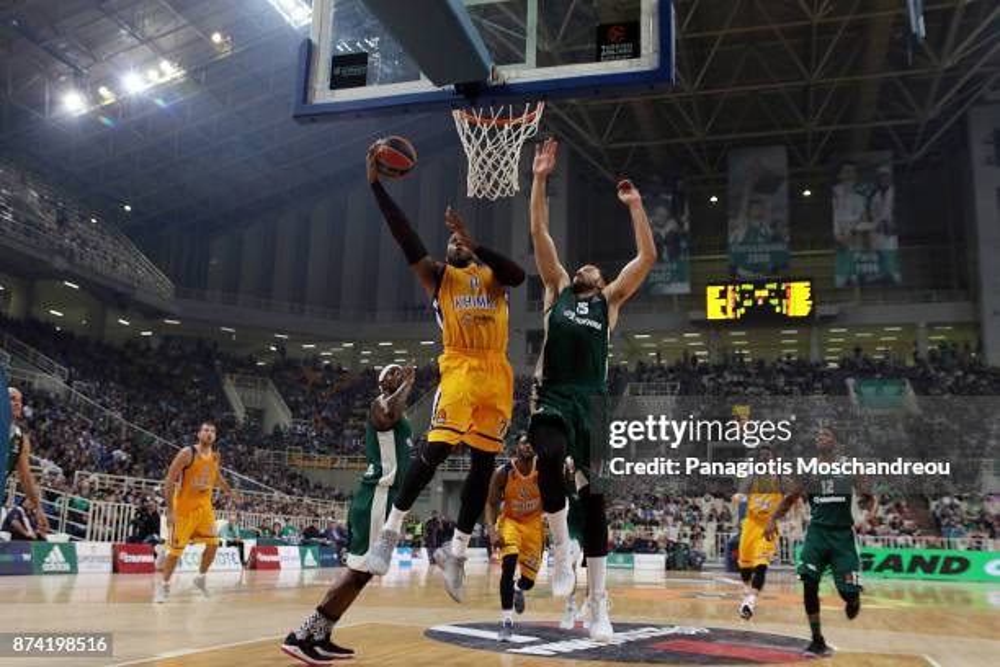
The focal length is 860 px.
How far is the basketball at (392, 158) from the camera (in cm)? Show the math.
Edges: (373, 156), (417, 156)
Physical size ≈ 26.8 cm
Apparent size = 417 - 373 = 44 px
Depth = focal length * physical size / apparent size = 860 * 26.8 / 44 = 523.8 cm
